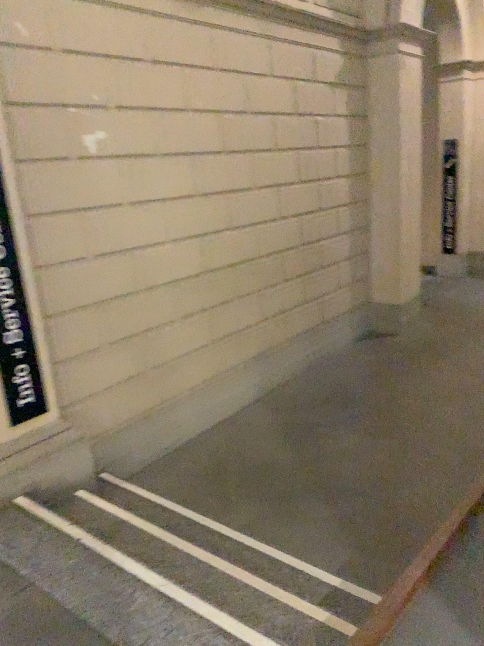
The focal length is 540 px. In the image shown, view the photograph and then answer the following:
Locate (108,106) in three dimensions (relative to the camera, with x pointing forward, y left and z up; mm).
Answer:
(3201, 792, 1253)

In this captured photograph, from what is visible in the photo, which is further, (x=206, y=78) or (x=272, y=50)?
(x=272, y=50)

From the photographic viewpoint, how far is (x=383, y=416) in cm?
403

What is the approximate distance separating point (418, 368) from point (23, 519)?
3.56 metres

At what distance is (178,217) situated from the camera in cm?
377

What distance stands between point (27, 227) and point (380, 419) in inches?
108

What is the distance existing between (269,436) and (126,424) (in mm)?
1035

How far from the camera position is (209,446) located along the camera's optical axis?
383cm

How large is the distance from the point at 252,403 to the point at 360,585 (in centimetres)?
221

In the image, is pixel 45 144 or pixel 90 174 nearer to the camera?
pixel 45 144

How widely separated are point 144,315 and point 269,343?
1576mm

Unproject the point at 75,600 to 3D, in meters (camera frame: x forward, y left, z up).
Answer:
(1.98, 0.61, -1.05)

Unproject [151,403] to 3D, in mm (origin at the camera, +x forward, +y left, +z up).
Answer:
(3785, 634, -620)

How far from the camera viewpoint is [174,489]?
3299mm

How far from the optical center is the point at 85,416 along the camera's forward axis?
10.9ft

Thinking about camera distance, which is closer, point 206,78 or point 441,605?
point 441,605

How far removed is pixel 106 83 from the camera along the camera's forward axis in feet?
10.4

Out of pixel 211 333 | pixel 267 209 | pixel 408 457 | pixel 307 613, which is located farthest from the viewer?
pixel 267 209

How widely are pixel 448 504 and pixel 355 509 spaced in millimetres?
521

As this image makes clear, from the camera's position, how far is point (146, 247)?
3.57m

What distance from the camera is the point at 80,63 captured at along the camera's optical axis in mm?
3027

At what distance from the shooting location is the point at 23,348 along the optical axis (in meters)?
2.81

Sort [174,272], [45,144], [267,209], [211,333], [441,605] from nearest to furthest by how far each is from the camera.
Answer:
[441,605] → [45,144] → [174,272] → [211,333] → [267,209]
